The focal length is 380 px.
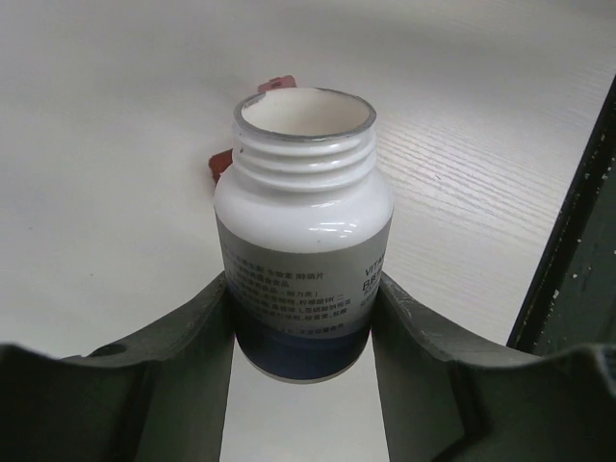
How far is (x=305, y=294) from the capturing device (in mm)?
99

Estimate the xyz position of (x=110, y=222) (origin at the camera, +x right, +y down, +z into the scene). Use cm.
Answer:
(-17.2, -1.0, 32.0)

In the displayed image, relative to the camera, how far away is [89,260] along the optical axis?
0.320 m

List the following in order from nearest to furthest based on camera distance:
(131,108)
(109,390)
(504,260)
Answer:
(109,390)
(504,260)
(131,108)

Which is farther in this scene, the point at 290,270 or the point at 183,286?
the point at 183,286

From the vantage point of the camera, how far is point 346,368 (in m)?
0.127

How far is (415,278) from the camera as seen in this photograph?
12.06 inches

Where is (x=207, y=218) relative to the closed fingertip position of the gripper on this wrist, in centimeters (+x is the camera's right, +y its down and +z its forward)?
(-8.6, -3.0, 16.7)

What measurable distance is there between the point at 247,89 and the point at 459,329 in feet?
0.942

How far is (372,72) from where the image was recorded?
31.5 centimetres

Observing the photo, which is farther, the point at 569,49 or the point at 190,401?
the point at 569,49

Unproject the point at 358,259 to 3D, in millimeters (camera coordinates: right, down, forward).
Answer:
(12, 6, 96)

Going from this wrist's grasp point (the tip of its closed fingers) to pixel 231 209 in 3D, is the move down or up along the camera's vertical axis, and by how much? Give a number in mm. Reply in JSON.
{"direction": "up", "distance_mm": 24}

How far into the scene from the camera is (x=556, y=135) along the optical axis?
30.7 cm

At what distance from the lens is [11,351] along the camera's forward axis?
0.040m

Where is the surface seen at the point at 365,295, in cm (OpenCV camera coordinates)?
(1.6, 1.8, 11.0)

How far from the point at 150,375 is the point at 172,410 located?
0.050 ft

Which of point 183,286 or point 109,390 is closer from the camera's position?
point 109,390

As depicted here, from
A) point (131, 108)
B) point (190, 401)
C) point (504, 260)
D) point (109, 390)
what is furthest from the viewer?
point (131, 108)

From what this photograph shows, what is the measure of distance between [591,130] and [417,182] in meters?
0.150

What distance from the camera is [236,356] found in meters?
0.311

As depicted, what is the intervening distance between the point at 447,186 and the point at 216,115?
20.3 centimetres

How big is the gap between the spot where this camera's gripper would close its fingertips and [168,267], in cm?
20.5

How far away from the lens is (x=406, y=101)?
12.32 inches

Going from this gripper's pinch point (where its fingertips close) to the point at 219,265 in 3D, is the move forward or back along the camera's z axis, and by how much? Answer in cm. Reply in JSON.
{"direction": "forward", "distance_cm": 16.5}

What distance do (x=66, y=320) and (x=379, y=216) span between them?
0.327m
